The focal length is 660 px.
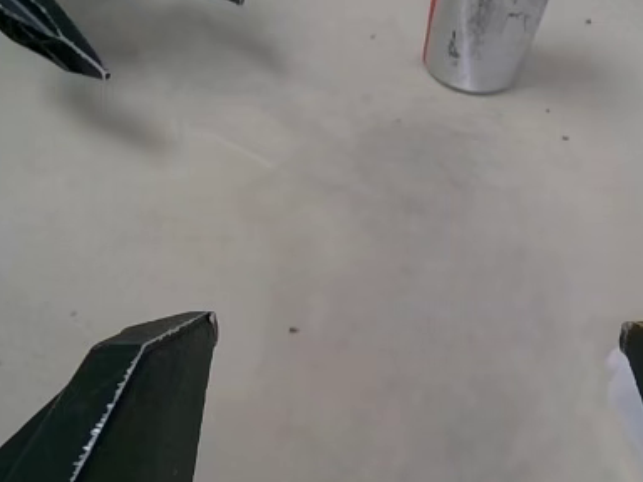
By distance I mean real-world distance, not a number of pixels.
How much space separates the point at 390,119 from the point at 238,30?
10.4cm

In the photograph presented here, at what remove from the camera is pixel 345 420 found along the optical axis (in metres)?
0.23

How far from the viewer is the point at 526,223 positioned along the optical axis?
11.31 inches

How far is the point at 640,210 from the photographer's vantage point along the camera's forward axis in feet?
0.97

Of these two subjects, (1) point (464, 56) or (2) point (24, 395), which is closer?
(2) point (24, 395)

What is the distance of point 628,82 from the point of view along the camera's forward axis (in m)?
0.36

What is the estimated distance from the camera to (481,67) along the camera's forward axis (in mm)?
328

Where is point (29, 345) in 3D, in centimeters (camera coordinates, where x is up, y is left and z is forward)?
(-3.8, 10.4, 24.1)

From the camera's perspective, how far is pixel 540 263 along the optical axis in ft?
0.89

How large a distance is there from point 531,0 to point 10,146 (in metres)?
0.25

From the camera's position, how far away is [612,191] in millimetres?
301

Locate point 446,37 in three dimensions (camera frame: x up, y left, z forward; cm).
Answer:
(9.8, -6.0, 31.8)

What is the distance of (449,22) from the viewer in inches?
12.21

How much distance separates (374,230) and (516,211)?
66 mm

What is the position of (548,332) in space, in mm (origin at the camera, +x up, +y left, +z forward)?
(-36, -89, 251)

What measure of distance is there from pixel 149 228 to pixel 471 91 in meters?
0.18

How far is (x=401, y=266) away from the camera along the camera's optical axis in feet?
0.88

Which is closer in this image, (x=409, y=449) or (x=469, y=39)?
(x=409, y=449)

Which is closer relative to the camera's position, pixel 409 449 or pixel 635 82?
pixel 409 449

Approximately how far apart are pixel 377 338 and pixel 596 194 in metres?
0.13

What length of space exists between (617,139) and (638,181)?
3.0cm
